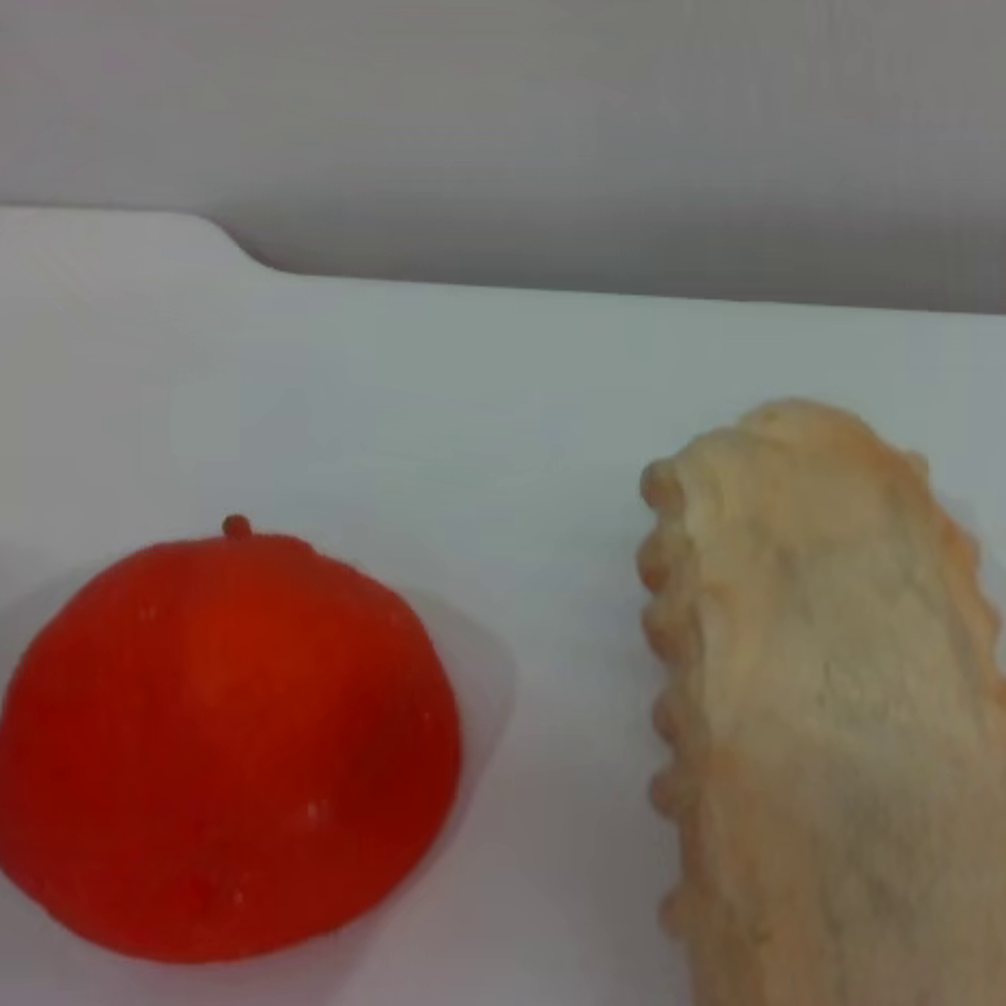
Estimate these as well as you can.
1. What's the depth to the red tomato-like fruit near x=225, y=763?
Roughly 23.8 centimeters from the viewpoint.
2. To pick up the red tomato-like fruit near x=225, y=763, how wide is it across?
Best guess: 8.6 centimeters.
